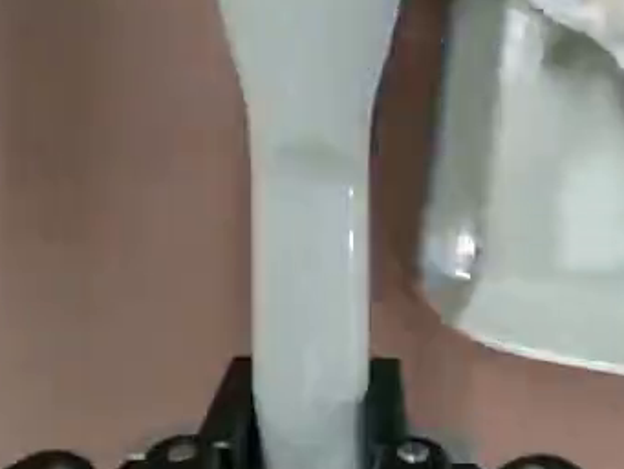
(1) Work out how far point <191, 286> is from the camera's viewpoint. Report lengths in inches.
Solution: 9.9 in.
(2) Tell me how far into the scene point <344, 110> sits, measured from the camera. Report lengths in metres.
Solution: 0.118 m.
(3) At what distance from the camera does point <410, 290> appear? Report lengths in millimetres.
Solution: 243 mm.
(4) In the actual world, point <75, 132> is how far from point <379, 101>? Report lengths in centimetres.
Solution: 10.6 cm.
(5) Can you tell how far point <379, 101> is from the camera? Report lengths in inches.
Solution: 7.5 in.
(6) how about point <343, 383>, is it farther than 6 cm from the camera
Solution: Yes.
